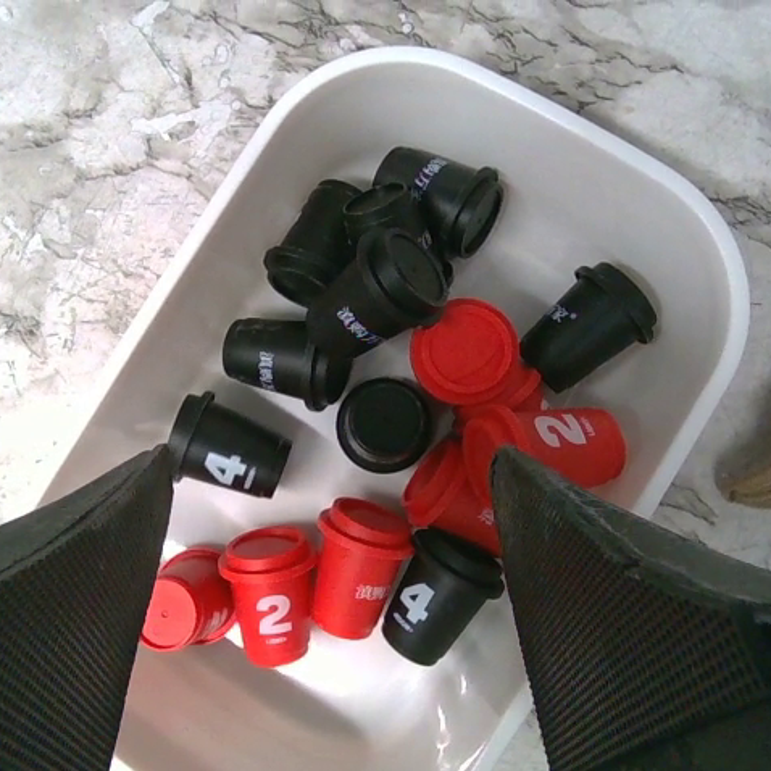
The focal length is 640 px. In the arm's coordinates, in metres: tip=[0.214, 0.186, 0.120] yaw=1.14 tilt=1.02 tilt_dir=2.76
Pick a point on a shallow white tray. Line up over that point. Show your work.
Shallow white tray: pixel (354, 708)
Where the gripper would land: (352, 471)
Error right in the image ≈ -0.001 m
Error up in the image ≈ -0.093 m
Image right, in the arm's axes = (cos(yaw), sin(yaw)) = (cos(1.14), sin(1.14)) = (0.418, 0.909)
Image up, in the arm's axes = (-sin(yaw), cos(yaw)) = (-0.909, 0.418)
Move = error right * image right + error up * image up = -0.001 * (0.418, 0.909) + (-0.093) * (-0.909, 0.418) = (0.084, -0.040) m
Target = tip + move = (0.214, 0.186) + (0.084, -0.040) = (0.298, 0.146) m
Length of the move = sqrt(0.084^2 + (-0.040)^2) = 0.093 m
Lined up before moving (within 0.02 m)? 0.093 >= 0.02, so no
